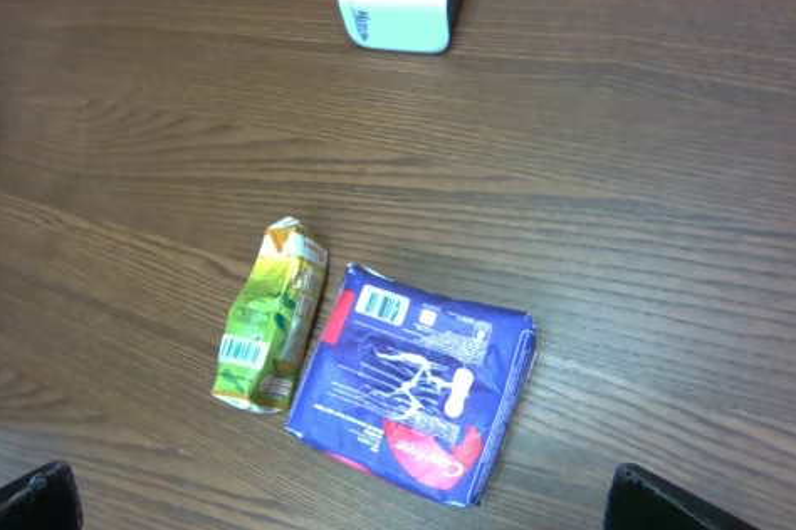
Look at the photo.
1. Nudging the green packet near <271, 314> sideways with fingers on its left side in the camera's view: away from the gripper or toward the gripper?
toward the gripper
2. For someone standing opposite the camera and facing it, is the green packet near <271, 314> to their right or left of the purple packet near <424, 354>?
right
